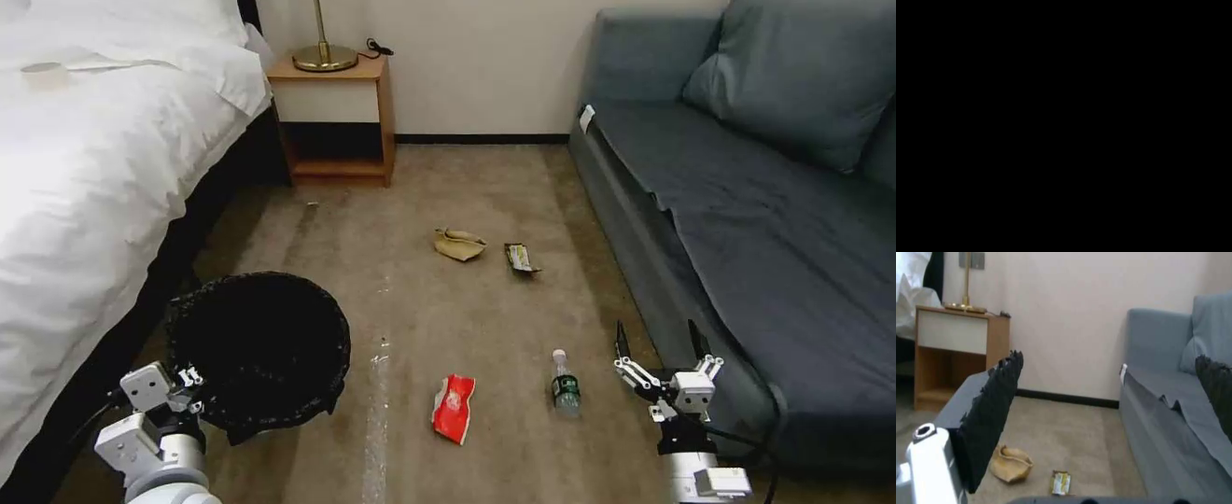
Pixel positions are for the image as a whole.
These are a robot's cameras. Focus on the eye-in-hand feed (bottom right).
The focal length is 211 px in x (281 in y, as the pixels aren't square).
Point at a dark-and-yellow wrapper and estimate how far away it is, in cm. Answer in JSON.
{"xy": [1061, 482], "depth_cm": 80.1}
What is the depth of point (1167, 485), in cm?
56.6
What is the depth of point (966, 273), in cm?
126.3
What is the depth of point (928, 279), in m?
1.410
